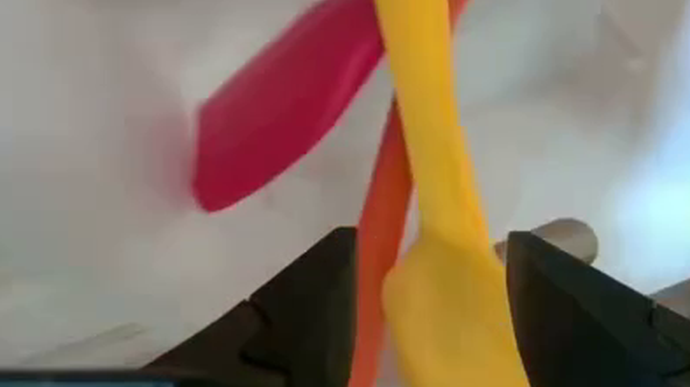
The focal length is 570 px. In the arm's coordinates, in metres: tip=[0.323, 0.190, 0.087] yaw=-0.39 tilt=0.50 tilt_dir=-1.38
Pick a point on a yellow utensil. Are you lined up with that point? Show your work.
Yellow utensil: pixel (428, 197)
Spot straight below the gripper: (402, 196)
Error right in the picture ≈ 0.004 m
Error up in the picture ≈ 0.004 m
Picture right, in the arm's axes = (cos(yaw), sin(yaw)) = (cos(-0.39), sin(-0.39)) = (0.925, -0.380)
Picture up, in the arm's axes = (-sin(yaw), cos(yaw)) = (0.380, 0.925)
Move = error right × picture right + error up × picture up = 0.004 × (0.925, -0.380) + 0.004 × (0.380, 0.925) = (0.005, 0.002) m
Target = tip + move = (0.323, 0.190) + (0.005, 0.002) = (0.328, 0.192) m
Distance to move = √(0.005² + 0.002²) = 0.005 m
Lined up (within 0.02 m)? 0.005 < 0.02, so yes
